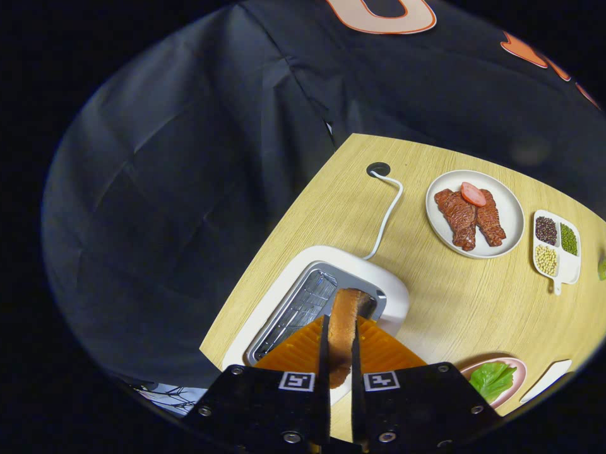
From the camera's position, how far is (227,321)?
0.387m

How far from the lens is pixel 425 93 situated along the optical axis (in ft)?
1.315

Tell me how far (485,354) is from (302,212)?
47.9 cm

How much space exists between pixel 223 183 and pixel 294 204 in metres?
0.358

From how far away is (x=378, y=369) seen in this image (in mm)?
67

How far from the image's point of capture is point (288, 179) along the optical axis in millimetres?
840

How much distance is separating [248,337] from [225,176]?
2.131ft

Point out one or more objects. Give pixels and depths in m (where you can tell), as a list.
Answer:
- wooden table (468, 302): 0.220 m
- white cable (384, 221)
- white toaster (387, 285): 0.148 m
- pink plate (516, 383)
- white plate (509, 217): 0.241 m

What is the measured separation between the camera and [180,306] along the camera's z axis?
0.653 metres

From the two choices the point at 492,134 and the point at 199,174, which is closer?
the point at 492,134

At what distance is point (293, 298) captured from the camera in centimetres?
18.1

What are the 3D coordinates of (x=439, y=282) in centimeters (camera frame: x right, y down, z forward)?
(20.9, 10.0, 26.1)

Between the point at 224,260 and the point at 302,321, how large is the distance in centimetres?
67.4

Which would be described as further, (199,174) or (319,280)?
(199,174)

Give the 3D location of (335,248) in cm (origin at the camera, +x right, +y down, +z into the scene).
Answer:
(3.0, 2.4, 19.2)

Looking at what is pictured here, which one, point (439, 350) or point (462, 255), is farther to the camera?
point (462, 255)

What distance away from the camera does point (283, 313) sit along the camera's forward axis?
17.8 cm

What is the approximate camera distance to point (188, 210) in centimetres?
62.3
